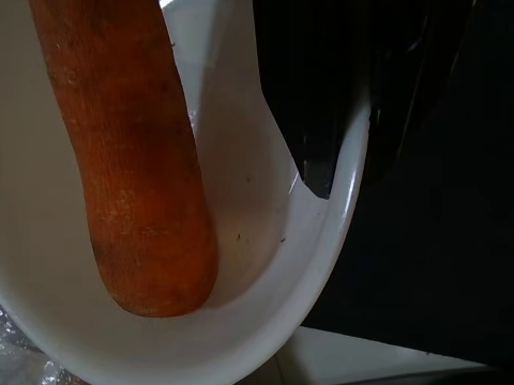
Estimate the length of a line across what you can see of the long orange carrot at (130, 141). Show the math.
Physical span ≈ 3.0 cm
Opposite edges: (74, 156), (191, 126)
Span in pixels = √((191 − 74)² + (156 − 126)²) = 121 px
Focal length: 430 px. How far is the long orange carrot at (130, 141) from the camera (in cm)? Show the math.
Depth = focal length × physical span / span in pixels = 430 × 3.0 / 121 = 10.7 cm
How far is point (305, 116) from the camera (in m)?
0.070
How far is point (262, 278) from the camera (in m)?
0.123
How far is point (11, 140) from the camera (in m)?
0.133
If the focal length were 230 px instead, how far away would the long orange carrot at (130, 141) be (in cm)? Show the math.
Depth = focal length × physical span / span in pixels = 230 × 3.0 / 121 = 5.7 cm
